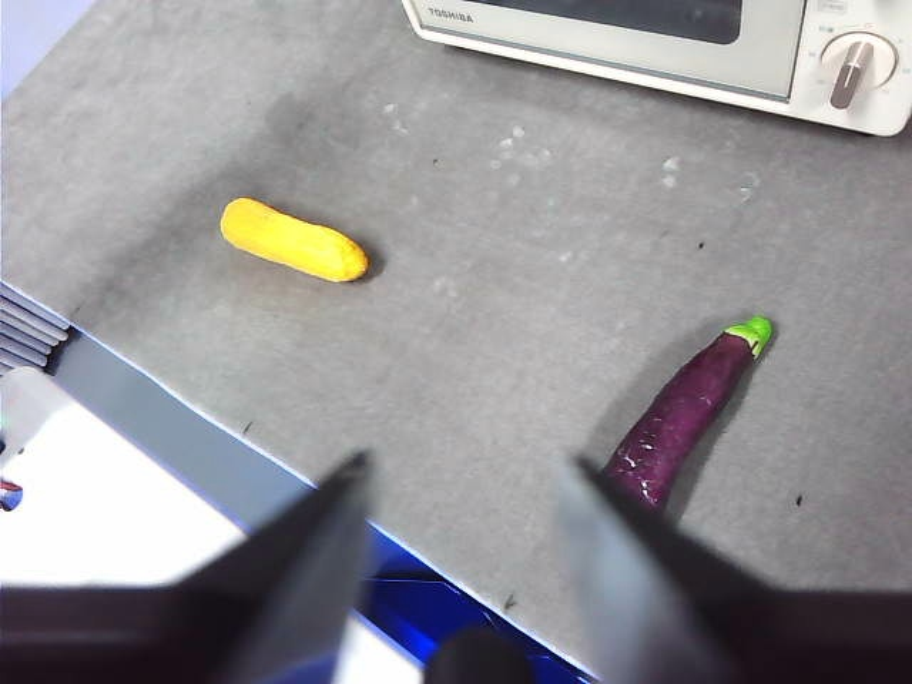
Is the yellow corn cob's pixel column index in the image higher than the purple eggplant's?
No
Scrolling through this picture from its upper end, which of the yellow corn cob or the purple eggplant do you come across first?
The yellow corn cob
If a person has spotted the purple eggplant, is looking leftward in the picture the right advice for finding the yellow corn cob?
Yes
In a y-up frame laid over the photo, is the y component of the offset vector from the purple eggplant toward the yellow corn cob positive or negative?
Positive
